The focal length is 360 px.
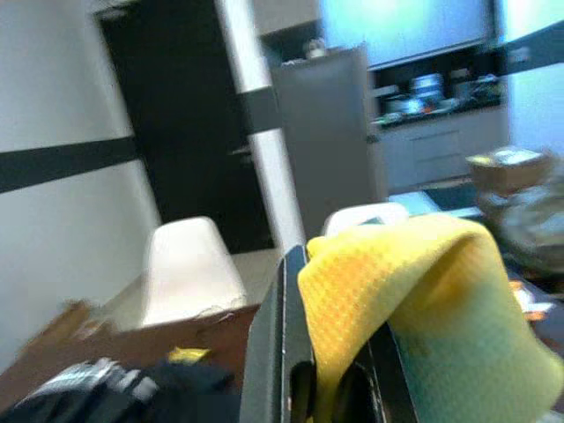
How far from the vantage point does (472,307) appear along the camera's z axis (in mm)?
71

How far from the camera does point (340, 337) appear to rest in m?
0.064

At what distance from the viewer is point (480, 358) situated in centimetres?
7.4

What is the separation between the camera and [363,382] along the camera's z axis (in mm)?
65

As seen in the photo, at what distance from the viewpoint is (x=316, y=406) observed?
0.067 metres

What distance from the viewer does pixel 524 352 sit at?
0.248 ft

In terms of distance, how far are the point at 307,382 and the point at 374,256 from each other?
0.025 metres

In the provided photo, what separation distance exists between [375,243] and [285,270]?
2.8 centimetres

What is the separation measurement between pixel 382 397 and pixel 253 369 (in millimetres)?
25

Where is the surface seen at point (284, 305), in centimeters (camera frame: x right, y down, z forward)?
(0.0, 2.0, 7.6)

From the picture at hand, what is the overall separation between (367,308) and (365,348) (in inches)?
0.41

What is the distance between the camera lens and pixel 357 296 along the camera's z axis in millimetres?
63

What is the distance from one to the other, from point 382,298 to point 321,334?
0.013m

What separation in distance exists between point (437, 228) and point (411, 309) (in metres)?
0.017

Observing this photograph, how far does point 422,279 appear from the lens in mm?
71

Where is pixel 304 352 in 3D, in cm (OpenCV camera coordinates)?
(0.3, 2.6, 6.6)

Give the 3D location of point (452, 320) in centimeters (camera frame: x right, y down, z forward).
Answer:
(3.4, 2.2, 7.2)

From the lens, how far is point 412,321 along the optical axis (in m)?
0.073
